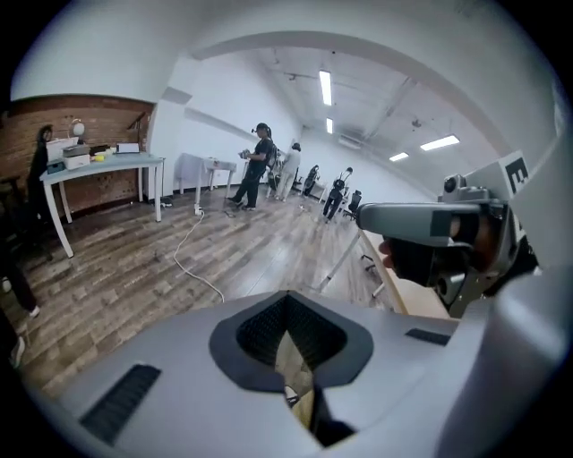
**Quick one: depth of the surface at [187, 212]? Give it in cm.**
About 166.6 centimeters

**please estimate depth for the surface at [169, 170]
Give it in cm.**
About 151.8 centimeters

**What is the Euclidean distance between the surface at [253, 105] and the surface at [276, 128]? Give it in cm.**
About 140.3 centimeters

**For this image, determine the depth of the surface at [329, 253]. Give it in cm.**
About 215.9 centimeters

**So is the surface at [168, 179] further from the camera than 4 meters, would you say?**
No

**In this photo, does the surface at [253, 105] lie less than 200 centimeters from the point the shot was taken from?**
No

